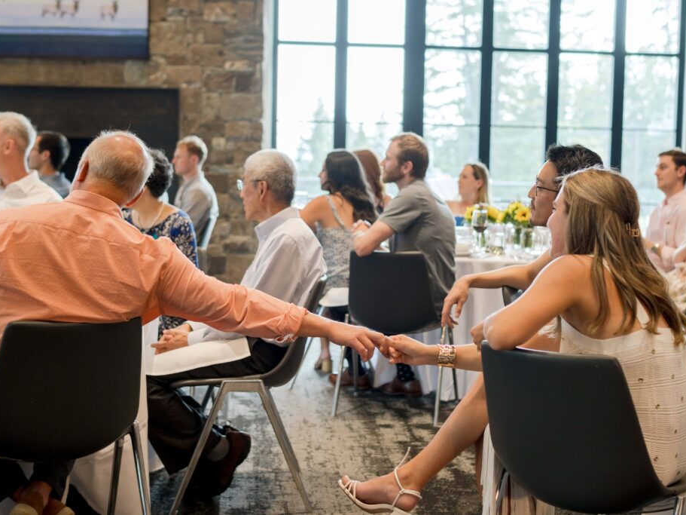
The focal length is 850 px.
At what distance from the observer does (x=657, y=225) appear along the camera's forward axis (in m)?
5.97

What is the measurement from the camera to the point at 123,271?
7.24 feet

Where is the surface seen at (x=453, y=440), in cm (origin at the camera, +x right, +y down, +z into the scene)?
(31, 51, 235)

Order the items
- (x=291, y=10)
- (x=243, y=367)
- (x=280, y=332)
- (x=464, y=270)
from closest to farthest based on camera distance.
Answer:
(x=280, y=332), (x=243, y=367), (x=464, y=270), (x=291, y=10)

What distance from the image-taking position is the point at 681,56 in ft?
31.3

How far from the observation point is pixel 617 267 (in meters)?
1.93

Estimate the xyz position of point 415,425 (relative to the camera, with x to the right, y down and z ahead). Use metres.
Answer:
(0.36, 0.83, 4.20)

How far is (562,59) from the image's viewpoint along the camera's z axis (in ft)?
30.8

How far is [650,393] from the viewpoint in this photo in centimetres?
194

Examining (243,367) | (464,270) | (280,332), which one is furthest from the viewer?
(464,270)

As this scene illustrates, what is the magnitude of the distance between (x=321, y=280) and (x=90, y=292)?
3.61ft

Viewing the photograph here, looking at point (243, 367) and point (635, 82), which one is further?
point (635, 82)

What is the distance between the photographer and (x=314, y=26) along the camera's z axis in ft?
29.9

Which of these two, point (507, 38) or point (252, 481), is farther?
point (507, 38)

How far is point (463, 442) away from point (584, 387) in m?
0.70

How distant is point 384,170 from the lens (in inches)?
187

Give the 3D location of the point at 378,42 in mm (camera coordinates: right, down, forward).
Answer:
(383, -2321, 9206)

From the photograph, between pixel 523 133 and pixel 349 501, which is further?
pixel 523 133

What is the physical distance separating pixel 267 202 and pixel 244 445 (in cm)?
94

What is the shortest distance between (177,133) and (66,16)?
1.48m

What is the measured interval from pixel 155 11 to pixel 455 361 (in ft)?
21.5

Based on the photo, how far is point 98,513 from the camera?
277 centimetres

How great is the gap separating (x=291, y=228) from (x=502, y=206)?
255 inches
